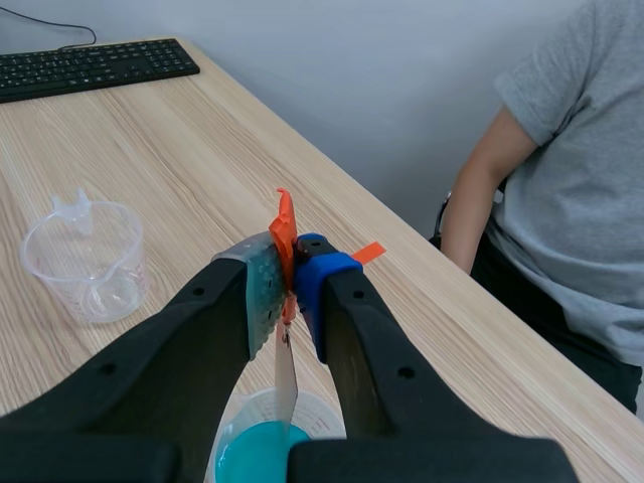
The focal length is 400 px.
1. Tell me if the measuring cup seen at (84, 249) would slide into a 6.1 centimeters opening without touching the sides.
No
